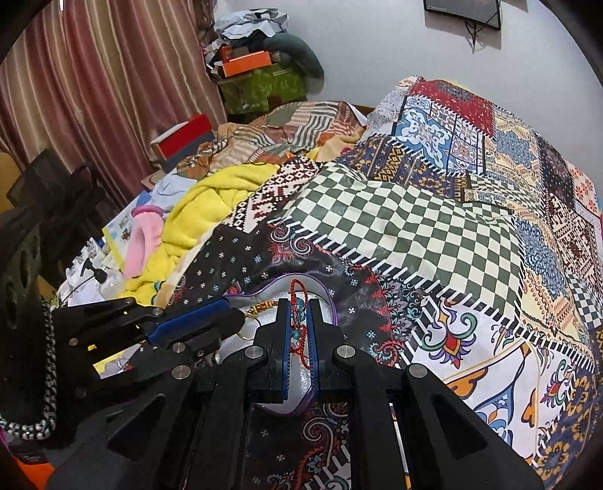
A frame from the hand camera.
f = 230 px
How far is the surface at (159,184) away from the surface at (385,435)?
32.0 inches
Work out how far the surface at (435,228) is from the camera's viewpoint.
7.5 inches
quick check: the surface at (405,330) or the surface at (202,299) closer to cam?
the surface at (405,330)
